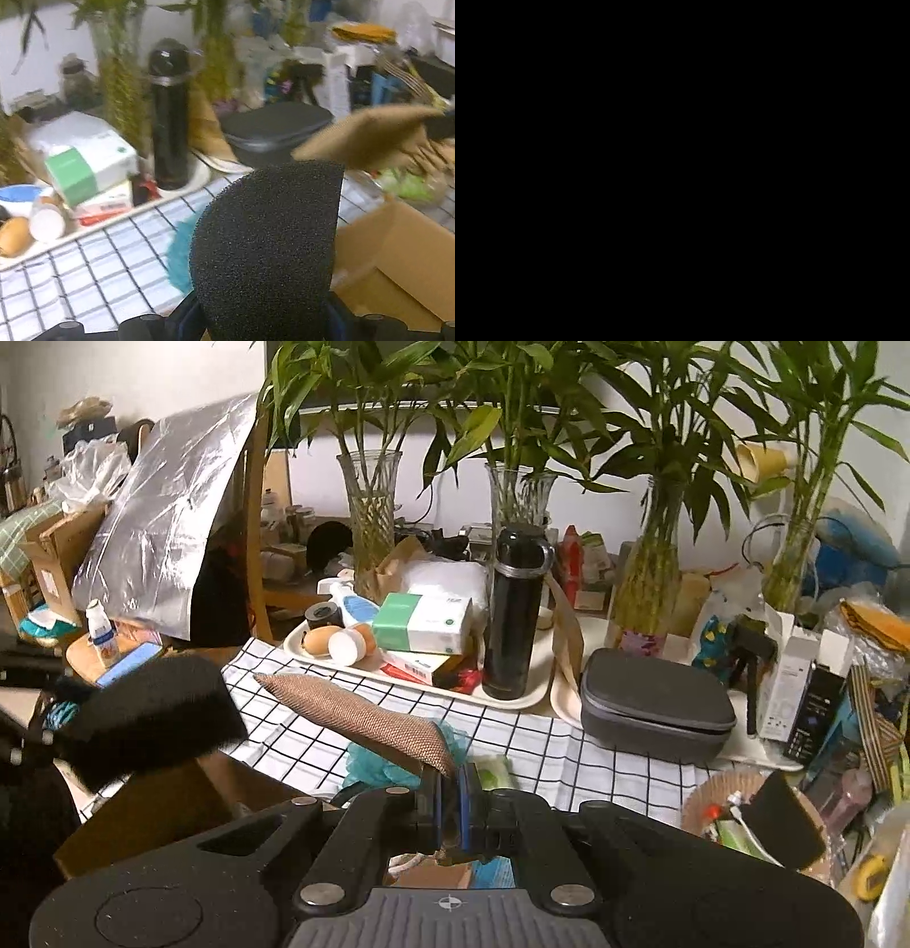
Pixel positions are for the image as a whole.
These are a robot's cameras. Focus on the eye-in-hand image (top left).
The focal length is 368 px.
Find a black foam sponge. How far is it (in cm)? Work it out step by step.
Location: (267, 262)
Endpoints: (189, 266), (329, 284)
Size in the image = √((329 − 189)² + (284 − 266)²) = 141 px
Physical size ≈ 5.4 cm
Distance = focal length × physical size ÷ size in the image = 368 × 5.4 ÷ 141 = 14.1 cm
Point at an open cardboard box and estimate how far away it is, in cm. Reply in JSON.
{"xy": [425, 266], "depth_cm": 33.2}
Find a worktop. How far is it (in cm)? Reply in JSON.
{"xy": [79, 277], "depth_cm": 44.6}
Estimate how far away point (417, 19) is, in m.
0.902
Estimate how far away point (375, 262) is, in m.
0.376
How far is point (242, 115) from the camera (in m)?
0.691
